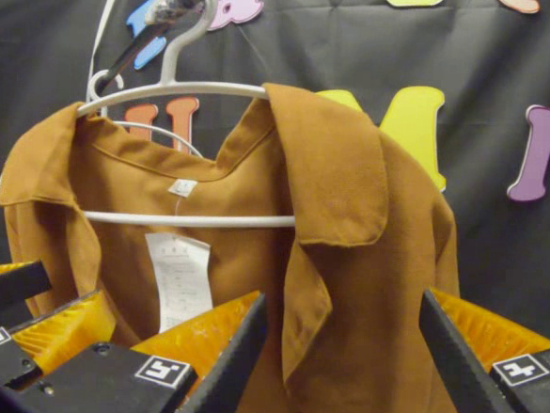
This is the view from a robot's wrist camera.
<question>What distance separates the spot at pixel column 182, row 223 from the camera in mm?</question>
<answer>roughly 195 mm</answer>
<question>does the spot at pixel column 399, row 35 sit closer to the lens than the spot at pixel column 277, row 262 does
Answer yes or no.</question>
<answer>no</answer>
<question>Depth of the spot at pixel column 402, row 311 from the viewer in mm?</question>
<answer>roughly 167 mm</answer>
<question>I'd like to know the distance between the spot at pixel column 277, row 262 and the spot at pixel column 474, row 22. In mm, please.</question>
<answer>roughly 840 mm</answer>
<question>Would the spot at pixel column 503, row 34 be farther from the viewpoint than the spot at pixel column 489, row 387? Answer yes or no.</question>
<answer>yes</answer>
